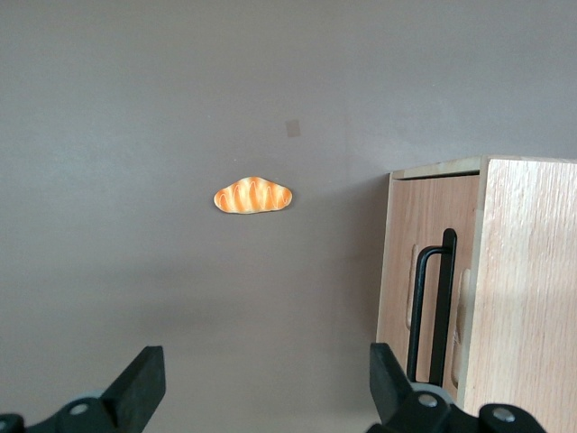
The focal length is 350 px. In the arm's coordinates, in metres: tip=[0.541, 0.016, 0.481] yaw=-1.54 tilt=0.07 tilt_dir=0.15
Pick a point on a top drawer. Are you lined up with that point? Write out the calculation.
Top drawer: pixel (433, 271)
Spot straight below the gripper: (285, 224)
Offset right in the picture ~ 0.187 m
Offset up in the picture ~ -0.038 m
Picture right, in the arm's axes = (cos(yaw), sin(yaw)) = (cos(-1.54), sin(-1.54)) = (0.031, -1.000)
Picture up, in the arm's axes = (-sin(yaw), cos(yaw)) = (1.000, 0.031)
Move = offset right * picture right + offset up * picture up = 0.187 * (0.031, -1.000) + (-0.038) * (1.000, 0.031) = (-0.032, -0.188) m
New position = tip + move = (0.541, 0.016) + (-0.032, -0.188) = (0.509, -0.172) m
Length of the move = sqrt((-0.032)**2 + (-0.188)**2) = 0.191 m
Lined up (within 0.02 m)? 0.191 >= 0.02, so no
